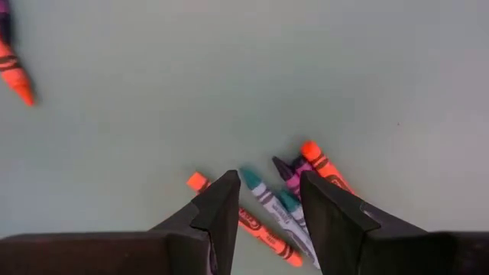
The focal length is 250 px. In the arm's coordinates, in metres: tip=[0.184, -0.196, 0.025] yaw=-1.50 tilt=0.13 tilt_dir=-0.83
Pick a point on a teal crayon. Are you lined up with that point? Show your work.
Teal crayon: at (259, 192)
Spot straight below the gripper: (262, 167)
Offset right in the image ≈ -0.002 m
Offset up in the image ≈ -0.013 m
Image right, in the arm's axes = (cos(yaw), sin(yaw)) = (cos(-1.50), sin(-1.50)) = (0.071, -0.997)
Image up, in the arm's axes = (-sin(yaw), cos(yaw)) = (0.997, 0.071)
Move = offset right × image right + offset up × image up = -0.002 × (0.071, -0.997) + (-0.013) × (0.997, 0.071) = (-0.013, 0.001) m
Target = tip + move = (0.184, -0.196) + (-0.013, 0.001) = (0.171, -0.195) m
Distance to move = √((-0.013)² + 0.001²) = 0.013 m
Lined up (within 0.02 m)? 0.013 < 0.02, so yes
